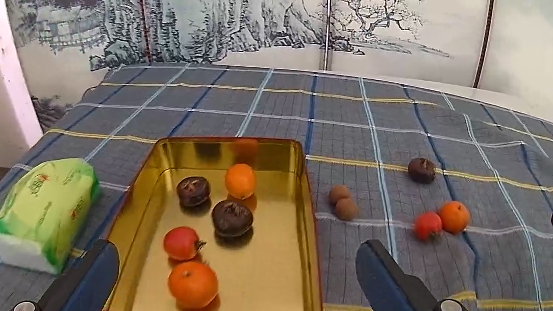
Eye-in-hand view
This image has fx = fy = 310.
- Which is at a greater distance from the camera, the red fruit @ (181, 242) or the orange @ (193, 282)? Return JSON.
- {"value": "red fruit"}
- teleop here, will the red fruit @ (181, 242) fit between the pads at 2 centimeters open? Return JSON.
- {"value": false}
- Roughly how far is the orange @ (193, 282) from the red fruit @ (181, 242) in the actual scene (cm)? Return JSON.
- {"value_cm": 4.9}
